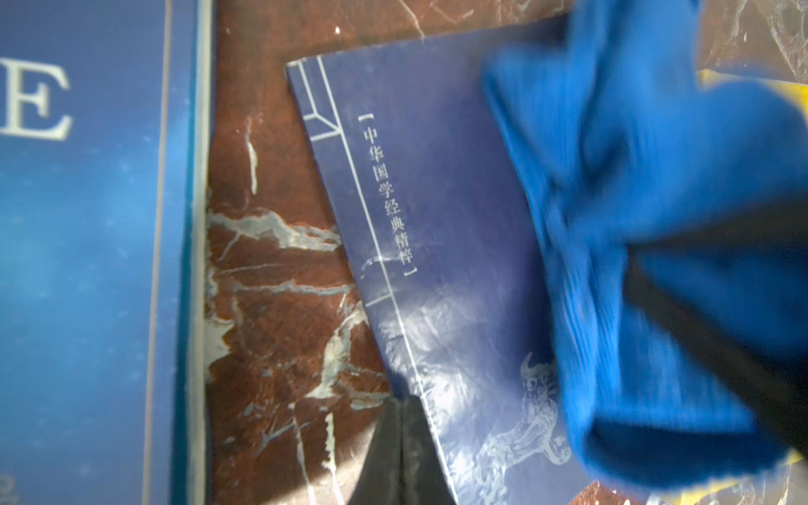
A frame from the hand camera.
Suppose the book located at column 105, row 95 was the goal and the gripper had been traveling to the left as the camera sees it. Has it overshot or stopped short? Stopped short.
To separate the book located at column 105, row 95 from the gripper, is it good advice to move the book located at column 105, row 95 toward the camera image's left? Yes.
